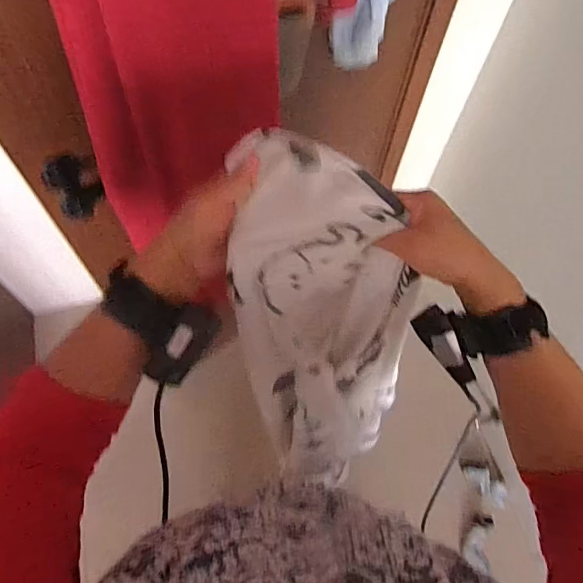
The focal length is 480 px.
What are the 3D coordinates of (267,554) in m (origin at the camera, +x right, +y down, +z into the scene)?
(-0.015, 0.169, 0.306)

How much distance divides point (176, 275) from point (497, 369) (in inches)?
11.00

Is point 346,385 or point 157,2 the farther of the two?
point 346,385

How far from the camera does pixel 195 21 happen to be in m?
0.431

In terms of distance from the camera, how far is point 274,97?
51.2cm

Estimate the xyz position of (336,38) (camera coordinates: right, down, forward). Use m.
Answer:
(0.075, -0.418, 0.786)

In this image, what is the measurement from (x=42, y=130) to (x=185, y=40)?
24.8cm

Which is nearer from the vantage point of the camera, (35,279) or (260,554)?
(260,554)

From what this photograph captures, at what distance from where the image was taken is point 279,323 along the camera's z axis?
16.90 inches

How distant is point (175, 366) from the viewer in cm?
38.4

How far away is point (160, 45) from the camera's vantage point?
441mm

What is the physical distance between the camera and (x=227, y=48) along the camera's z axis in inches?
17.96

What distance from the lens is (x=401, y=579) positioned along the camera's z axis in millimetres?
304

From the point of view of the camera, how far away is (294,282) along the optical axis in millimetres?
398

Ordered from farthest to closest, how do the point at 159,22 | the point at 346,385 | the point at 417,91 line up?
the point at 417,91 → the point at 346,385 → the point at 159,22

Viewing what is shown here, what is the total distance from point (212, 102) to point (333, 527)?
425 millimetres

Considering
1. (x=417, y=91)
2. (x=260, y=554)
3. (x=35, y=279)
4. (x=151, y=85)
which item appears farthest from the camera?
(x=35, y=279)

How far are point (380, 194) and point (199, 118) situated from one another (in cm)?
25.3

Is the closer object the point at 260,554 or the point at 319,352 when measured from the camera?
the point at 260,554

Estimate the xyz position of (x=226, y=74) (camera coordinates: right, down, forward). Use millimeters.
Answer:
(-65, -220, 482)

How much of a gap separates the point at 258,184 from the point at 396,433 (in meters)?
0.992

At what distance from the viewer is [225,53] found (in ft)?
1.516

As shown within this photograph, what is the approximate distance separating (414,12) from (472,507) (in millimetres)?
1182
